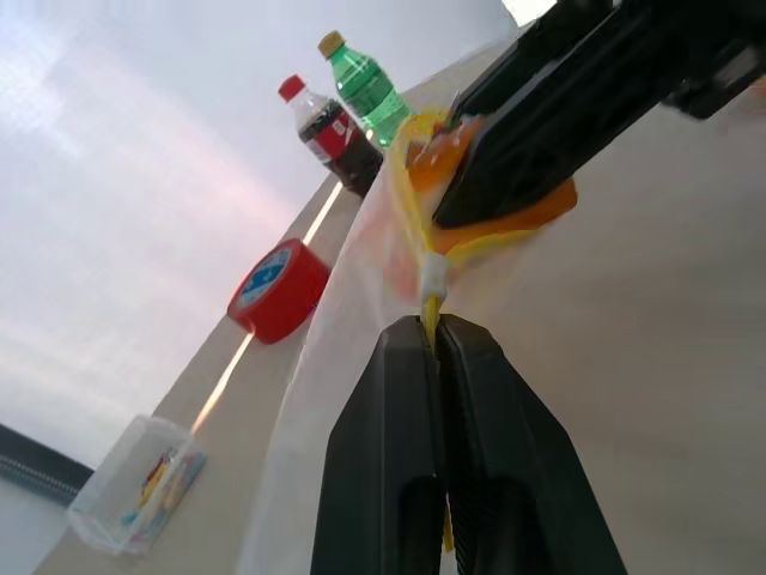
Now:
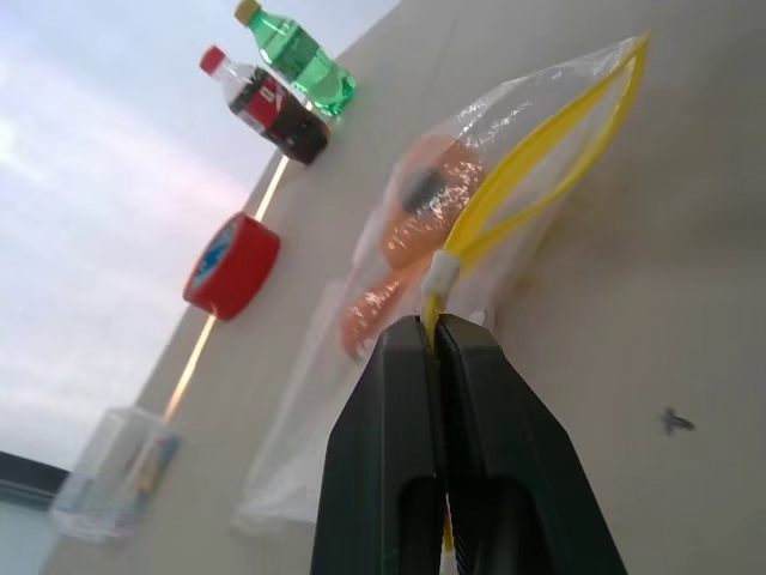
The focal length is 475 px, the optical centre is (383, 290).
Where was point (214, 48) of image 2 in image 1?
[296, 77]
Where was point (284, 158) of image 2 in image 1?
[337, 187]
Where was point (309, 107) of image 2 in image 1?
[375, 144]
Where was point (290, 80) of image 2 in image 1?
[360, 115]
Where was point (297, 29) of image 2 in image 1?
[375, 68]
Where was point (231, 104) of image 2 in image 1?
[301, 132]
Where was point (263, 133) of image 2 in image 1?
[327, 163]
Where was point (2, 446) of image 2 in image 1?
[17, 429]
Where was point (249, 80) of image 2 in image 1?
[323, 111]
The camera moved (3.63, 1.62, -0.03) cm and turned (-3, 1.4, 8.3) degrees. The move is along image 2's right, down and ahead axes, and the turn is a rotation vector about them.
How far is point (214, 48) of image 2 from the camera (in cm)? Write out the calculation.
Match in image 1: (296, 77)
Lens distortion: small
Corrected for the turn = (296, 77) rotated by (3, -1.4, -8.3) degrees = (249, 61)
Parallax in x = 249 - 214 = 35 px
Pixels from centre = 249 - 383 = -134 px
Depth = (focal length * move right - pixels from centre * move ahead) / parallax = (475 * 3.63 - (-134) * (-0.03)) / 35 = (1724.25 - 4.02) / 35 = 1720.23 / 35 = 49.1 cm
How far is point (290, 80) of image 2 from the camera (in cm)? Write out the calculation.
Match in image 1: (360, 115)
Lens distortion: small
Corrected for the turn = (360, 115) rotated by (3, -1.4, -8.3) degrees = (320, 92)
Parallax in x = 320 - 290 = 30 px
Pixels from centre = 320 - 383 = -63 px
Depth = (focal length * move right - pixels from centre * move ahead) / parallax = (475 * 3.63 - (-63) * (-0.03)) / 30 = (1724.25 - 1.89) / 30 = 1722.36 / 30 = 57.4 cm
